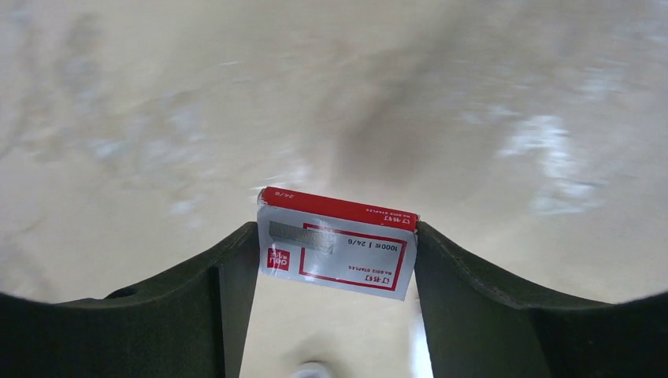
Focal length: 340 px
[request] As seen in the photo, which lies farther from the camera: the surface at (575, 45) or the surface at (311, 302)?
[reply] The surface at (311, 302).
[request] Which is the more distant of the surface at (222, 275) and the surface at (31, 79)?
[reply] The surface at (31, 79).
[request] Tell me how far into the scene the surface at (584, 119) sits, measured from the camera. I need it in centimeters. Roughly is fine.
[reply] Around 18 centimeters.
[request] Estimate the distance between the camera and the surface at (129, 53). I need it in centimeters. Roughly is fine.
[reply] Around 22 centimeters.
[request] Tell me the distance between the surface at (575, 45) and the surface at (222, 275). I need it in centimeters. Roughly is fine.
[reply] Around 19 centimeters.
[request] How far from the camera would you say the surface at (525, 127) is? I need it in centimeters. Roughly is fine.
[reply] Around 18 centimeters.
